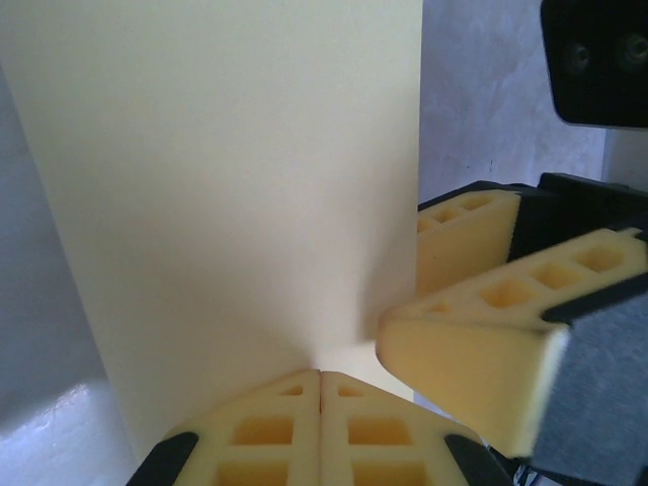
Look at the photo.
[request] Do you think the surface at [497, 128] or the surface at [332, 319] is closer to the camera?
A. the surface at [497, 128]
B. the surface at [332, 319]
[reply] B
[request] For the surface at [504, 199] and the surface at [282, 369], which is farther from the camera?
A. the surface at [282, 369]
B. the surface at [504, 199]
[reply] B
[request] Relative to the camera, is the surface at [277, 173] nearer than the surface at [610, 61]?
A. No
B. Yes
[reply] B
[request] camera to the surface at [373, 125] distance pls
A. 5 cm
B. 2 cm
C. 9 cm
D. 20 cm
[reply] C
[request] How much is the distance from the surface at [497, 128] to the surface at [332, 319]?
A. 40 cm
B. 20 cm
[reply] B
